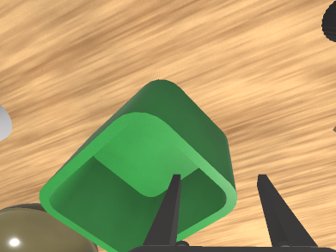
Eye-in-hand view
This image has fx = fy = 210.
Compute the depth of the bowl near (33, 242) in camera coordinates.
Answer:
Somewhere near 25.9 centimeters.
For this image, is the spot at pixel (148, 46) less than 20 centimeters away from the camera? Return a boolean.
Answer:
true
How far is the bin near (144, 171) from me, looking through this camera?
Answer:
I'd say 18.9 centimeters.
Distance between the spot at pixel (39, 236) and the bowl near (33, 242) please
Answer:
Straight line: 0.9 centimeters.
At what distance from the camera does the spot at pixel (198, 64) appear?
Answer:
Close to 13.6 centimeters.
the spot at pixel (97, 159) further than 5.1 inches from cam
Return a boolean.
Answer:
true
